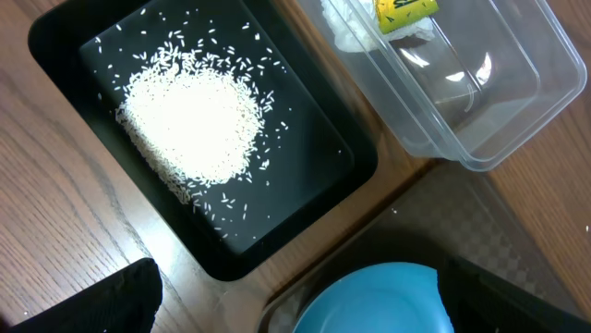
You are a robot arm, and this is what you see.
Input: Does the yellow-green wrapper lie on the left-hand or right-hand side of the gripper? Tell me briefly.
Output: Right.
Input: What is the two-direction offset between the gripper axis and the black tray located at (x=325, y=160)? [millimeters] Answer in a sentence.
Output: It's 29 mm to the right and 58 mm down in the gripper's frame.
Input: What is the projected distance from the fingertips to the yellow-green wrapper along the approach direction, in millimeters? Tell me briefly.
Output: Around 242 mm to go.
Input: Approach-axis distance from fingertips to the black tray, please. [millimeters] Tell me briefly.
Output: About 210 mm, forward only.
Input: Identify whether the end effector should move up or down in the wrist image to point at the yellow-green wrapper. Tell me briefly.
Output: Up, toward the yellow-green wrapper.
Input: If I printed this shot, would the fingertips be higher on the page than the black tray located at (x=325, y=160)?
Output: No.
